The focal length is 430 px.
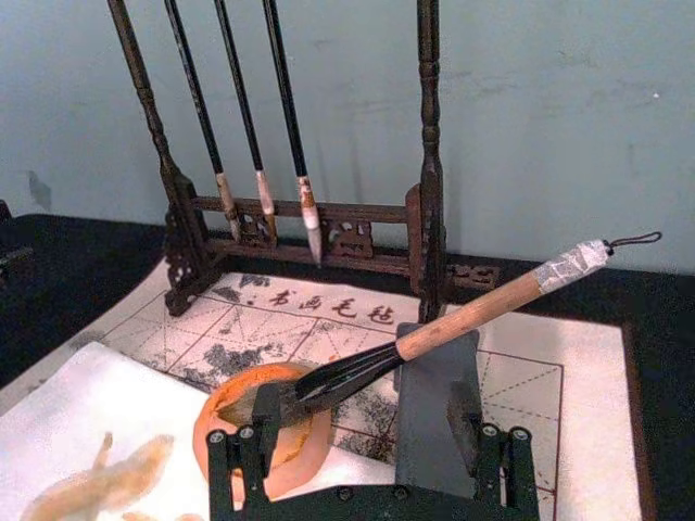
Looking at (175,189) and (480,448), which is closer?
(480,448)

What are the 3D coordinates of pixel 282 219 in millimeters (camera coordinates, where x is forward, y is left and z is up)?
(538, 78, 52)

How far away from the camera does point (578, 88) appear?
0.341 m

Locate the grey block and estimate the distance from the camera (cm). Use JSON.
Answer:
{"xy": [437, 407], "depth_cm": 22.3}

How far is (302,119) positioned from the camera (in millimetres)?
462

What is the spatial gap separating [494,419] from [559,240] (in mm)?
214

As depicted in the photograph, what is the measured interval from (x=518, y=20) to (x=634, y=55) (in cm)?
8.9

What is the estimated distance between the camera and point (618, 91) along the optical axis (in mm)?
332

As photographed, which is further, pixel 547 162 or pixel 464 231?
pixel 464 231

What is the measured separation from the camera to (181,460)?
0.931 ft

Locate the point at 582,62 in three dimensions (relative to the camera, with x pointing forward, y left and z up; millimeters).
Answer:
(331, -186, 155)

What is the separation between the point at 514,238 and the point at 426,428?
274mm

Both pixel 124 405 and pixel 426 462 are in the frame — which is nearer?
pixel 426 462

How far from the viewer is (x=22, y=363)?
40.7 centimetres

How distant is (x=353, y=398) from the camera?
306 mm

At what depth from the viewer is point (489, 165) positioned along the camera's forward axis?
1.325 ft

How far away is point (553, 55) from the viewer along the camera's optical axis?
0.337 m

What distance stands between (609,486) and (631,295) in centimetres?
19.3
